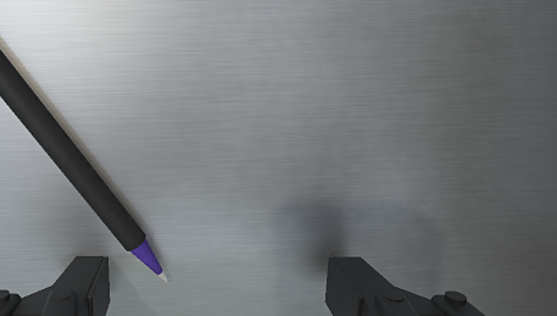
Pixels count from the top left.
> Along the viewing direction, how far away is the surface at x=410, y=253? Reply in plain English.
Close to 0.153 meters.
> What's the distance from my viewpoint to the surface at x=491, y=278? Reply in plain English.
I'd estimate 0.165 meters.
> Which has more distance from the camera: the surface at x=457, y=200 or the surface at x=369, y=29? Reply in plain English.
The surface at x=457, y=200 is deeper.
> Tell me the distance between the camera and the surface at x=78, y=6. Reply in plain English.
0.100 meters or so.
